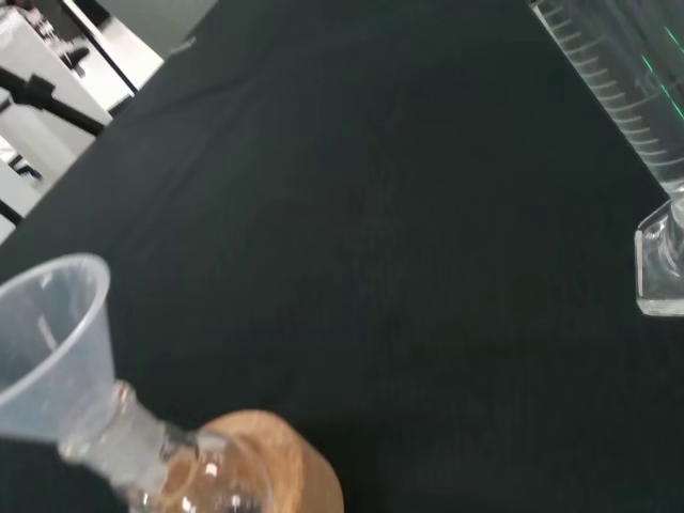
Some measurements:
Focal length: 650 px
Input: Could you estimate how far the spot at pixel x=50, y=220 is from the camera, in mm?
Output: Roughly 646 mm.
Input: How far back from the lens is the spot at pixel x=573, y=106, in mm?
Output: Somewhere near 348 mm.
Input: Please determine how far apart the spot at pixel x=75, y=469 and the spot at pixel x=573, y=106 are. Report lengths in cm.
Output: Around 32.5 cm, point to point.
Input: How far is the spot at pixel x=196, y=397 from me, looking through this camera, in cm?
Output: Its depth is about 33.8 cm.
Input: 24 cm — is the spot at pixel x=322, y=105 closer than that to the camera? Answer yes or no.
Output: No
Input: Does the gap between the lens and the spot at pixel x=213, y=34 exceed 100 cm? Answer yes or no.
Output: No
